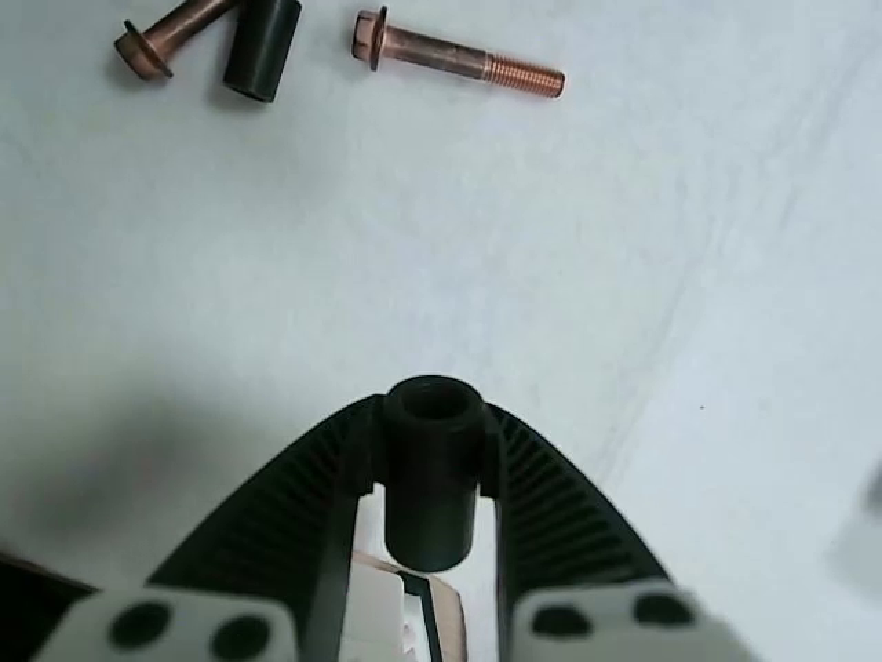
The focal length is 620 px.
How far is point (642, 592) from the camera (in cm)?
8.0
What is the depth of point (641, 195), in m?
0.23
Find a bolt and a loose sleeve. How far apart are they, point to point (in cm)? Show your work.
Bolt: pixel (462, 57), depth ≈ 21.3 cm
Loose sleeve: pixel (263, 46), depth ≈ 20.3 cm
Difference in the image plane ≈ 6.5 cm
Depth difference = 21.3 − 20.3 = 1.0 cm
Total distance = √(difference in the image plane² + depth difference²) = √(6.5² + 1.0²) = 6.6 cm
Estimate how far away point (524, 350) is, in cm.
23.9
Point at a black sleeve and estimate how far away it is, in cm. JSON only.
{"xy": [430, 476], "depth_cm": 12.6}
